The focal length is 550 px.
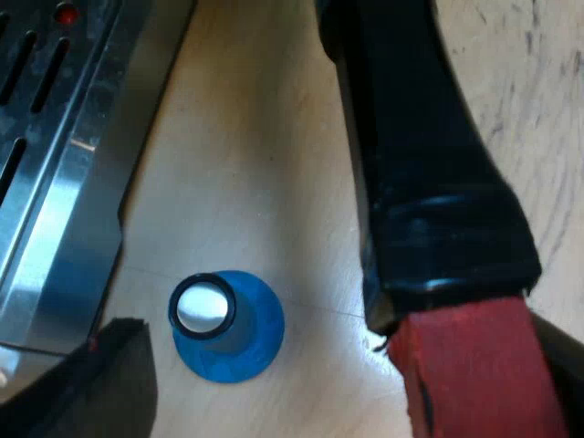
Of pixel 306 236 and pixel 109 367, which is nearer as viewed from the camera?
pixel 109 367

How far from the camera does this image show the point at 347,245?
0.272 m

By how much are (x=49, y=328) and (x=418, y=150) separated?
0.615 feet

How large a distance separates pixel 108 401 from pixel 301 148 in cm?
20.9

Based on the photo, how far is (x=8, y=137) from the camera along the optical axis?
0.231 meters

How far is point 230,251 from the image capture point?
0.273 m

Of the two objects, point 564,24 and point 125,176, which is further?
point 564,24

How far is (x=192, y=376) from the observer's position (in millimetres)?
257

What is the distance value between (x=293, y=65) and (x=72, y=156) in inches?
5.10

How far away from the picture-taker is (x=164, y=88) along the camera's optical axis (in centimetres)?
30.0

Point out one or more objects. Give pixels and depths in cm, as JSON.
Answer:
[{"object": "espresso machine", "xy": [54, 182], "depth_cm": 22.7}, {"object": "blue tamper", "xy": [224, 324], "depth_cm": 19.4}, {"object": "wooden table", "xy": [264, 137], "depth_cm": 29.0}, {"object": "dark handle", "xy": [428, 165], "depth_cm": 8.7}]

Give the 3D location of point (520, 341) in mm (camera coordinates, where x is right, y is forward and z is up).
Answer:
(31, 79, -15)

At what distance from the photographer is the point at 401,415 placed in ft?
0.818

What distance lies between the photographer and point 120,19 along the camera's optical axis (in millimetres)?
248

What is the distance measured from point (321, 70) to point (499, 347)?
0.805 ft

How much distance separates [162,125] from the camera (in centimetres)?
29.4

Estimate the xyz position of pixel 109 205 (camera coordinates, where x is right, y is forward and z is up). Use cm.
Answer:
(-8.5, 24.8, 1.2)

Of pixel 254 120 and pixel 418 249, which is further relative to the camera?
pixel 254 120
